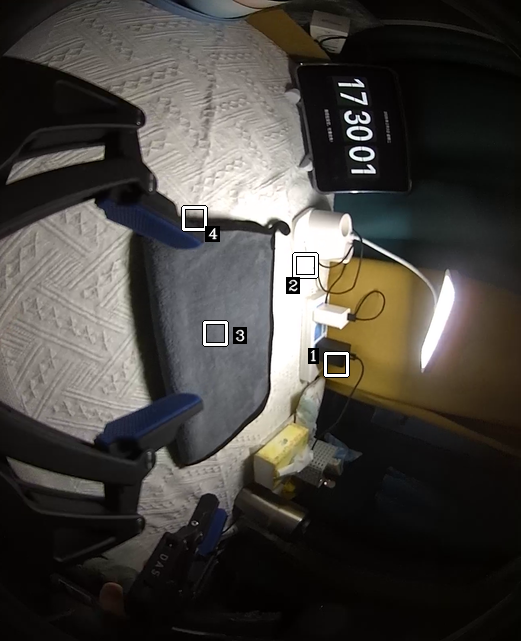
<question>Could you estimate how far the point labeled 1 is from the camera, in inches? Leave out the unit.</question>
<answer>19</answer>
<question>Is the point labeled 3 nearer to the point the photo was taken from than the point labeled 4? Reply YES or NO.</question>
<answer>NO</answer>
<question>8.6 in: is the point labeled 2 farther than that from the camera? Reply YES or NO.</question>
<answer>YES</answer>
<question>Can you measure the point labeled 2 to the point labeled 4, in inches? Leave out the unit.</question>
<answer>10</answer>
